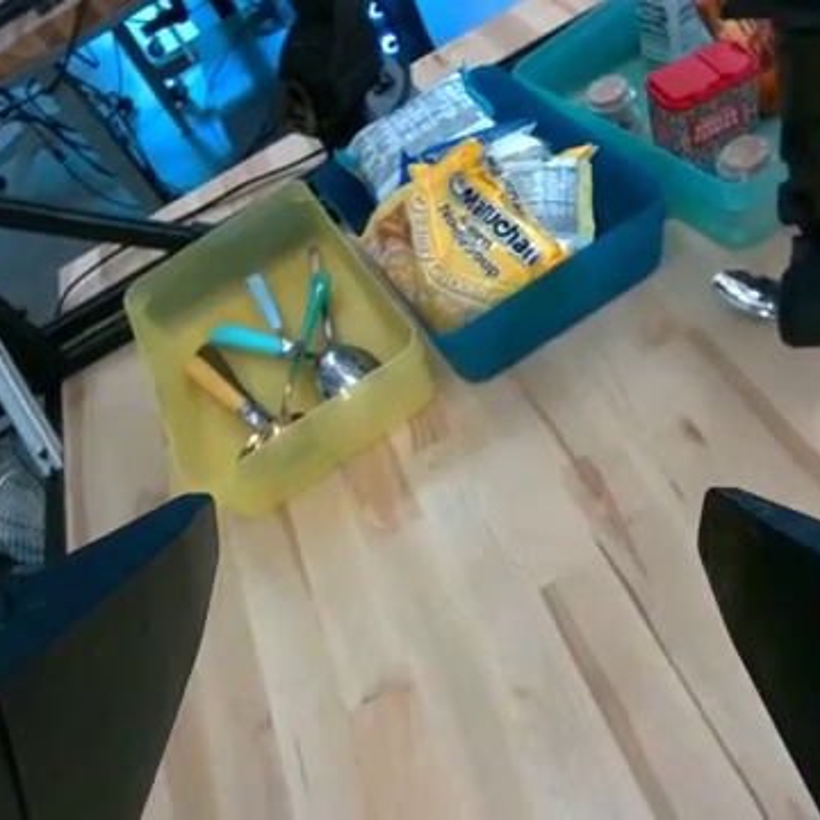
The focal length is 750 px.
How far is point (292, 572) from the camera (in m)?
0.499
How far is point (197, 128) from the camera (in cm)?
250.1
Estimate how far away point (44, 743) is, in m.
0.065
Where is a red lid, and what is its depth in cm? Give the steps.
Location: (695, 78)
Edges: (653, 98), (750, 53)
Apparent size = sqrt((750 - 653)^2 + (98 - 53)^2) = 107 px
Real size: about 6.8 cm
Depth = focal length * real size / apparent size = 750 * 6.8 / 107 = 47.7 cm
